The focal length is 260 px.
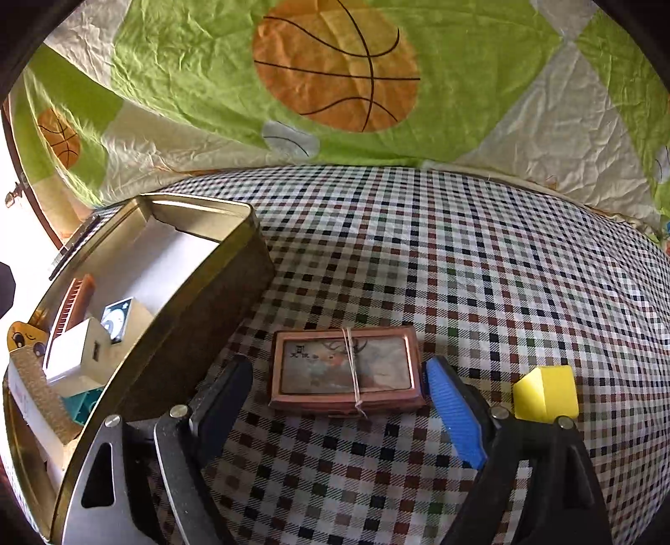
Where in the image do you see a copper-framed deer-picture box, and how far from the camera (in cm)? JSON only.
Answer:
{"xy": [346, 369], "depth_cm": 11.3}

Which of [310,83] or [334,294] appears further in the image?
[310,83]

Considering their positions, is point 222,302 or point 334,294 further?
point 334,294

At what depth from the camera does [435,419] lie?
109 mm

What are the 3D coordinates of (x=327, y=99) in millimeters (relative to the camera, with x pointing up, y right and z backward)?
(180, -10, -198)

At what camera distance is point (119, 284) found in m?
0.18

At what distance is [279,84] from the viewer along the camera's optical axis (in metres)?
0.19

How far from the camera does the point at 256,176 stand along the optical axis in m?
0.28

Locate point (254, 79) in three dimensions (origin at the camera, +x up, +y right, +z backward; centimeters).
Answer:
(20.6, -8.2, -18.2)

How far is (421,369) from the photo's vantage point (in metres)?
0.12

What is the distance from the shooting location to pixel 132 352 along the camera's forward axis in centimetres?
8.4

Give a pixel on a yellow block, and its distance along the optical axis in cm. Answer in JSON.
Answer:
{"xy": [547, 394], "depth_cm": 8.0}

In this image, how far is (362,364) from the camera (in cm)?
11.4

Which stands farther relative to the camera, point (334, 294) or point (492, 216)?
point (492, 216)

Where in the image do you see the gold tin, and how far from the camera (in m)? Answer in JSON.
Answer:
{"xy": [235, 268], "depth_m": 0.137}

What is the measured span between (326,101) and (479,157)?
0.17 metres

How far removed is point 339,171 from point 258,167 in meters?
0.11

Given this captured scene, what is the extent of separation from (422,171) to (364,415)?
0.26 metres

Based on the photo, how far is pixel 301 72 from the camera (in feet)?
0.57

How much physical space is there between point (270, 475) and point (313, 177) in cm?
26.9
